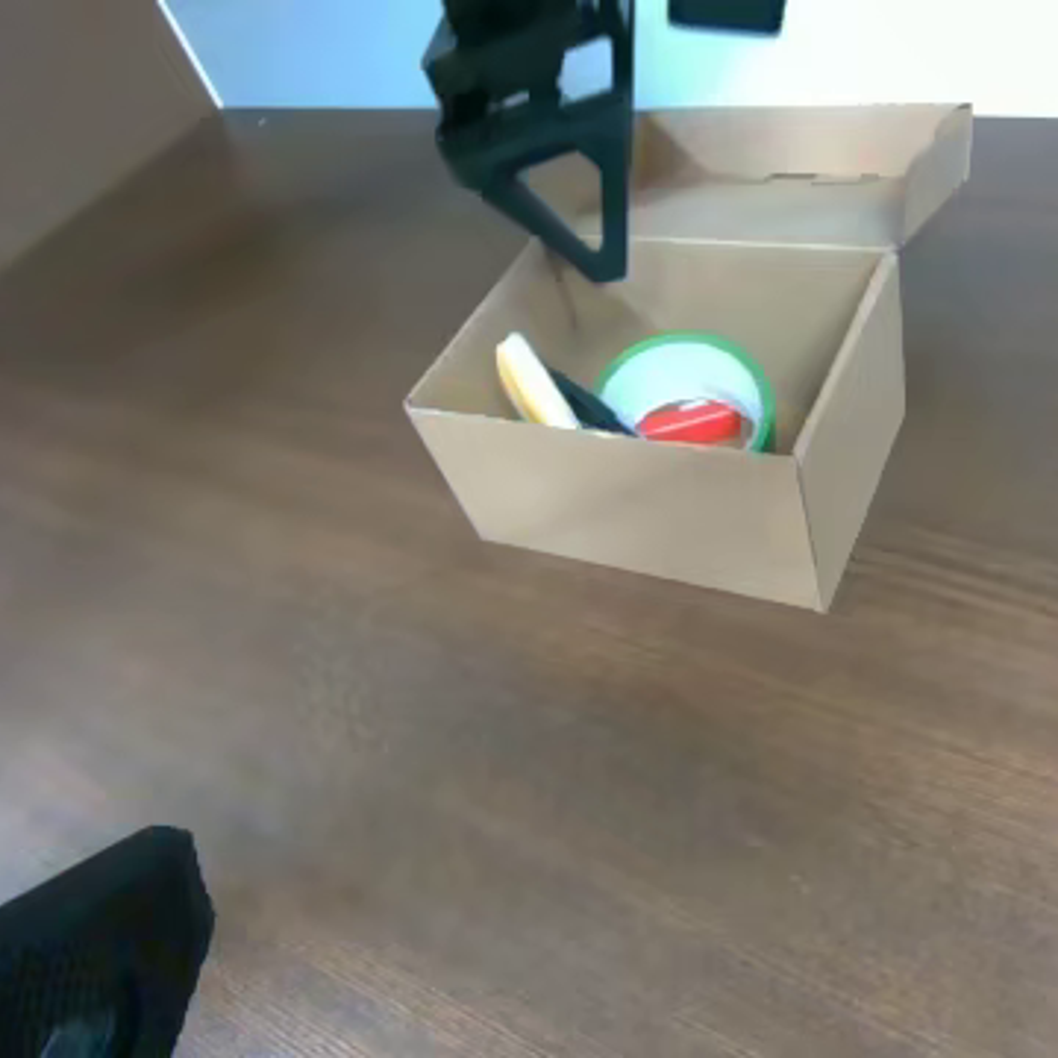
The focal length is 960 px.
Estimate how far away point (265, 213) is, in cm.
84.5
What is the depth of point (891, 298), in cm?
43.1
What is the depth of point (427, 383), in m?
0.442
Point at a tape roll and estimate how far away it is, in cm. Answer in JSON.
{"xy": [686, 365], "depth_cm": 47.0}
